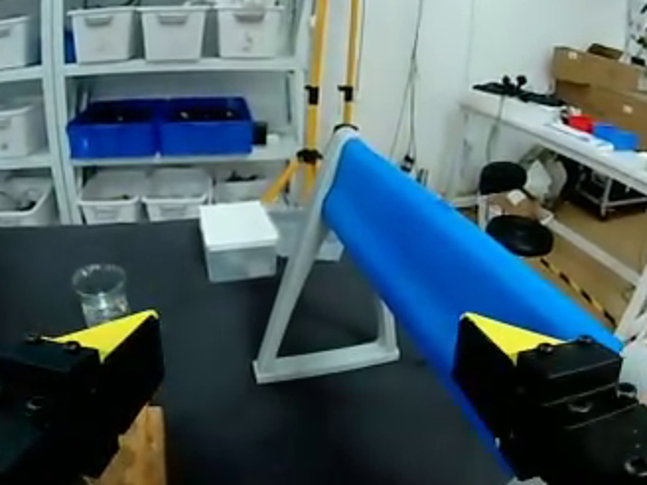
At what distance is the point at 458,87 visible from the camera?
262.1cm

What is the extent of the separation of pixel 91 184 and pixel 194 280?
1684 mm

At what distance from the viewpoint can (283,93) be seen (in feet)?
7.522

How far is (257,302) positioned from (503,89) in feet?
6.823

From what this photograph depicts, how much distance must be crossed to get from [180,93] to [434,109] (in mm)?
1655

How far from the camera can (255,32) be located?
5.097 feet

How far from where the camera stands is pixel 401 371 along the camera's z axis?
46.0cm

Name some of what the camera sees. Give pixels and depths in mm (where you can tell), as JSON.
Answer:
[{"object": "beaker", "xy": [99, 290]}, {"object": "white box", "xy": [239, 243], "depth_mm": 574}]

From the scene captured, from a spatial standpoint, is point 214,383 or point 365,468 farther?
point 214,383

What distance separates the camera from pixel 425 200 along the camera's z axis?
0.228 metres

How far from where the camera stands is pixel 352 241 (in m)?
0.292

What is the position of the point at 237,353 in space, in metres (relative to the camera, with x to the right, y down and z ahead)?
(-0.099, 0.133, 0.471)

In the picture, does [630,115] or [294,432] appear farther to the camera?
[630,115]

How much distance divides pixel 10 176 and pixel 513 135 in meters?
3.335

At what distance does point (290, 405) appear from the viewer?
16.26 inches

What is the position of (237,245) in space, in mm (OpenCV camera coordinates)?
(-119, 5, 573)

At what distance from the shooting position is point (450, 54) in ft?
8.145

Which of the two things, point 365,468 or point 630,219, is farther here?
point 630,219
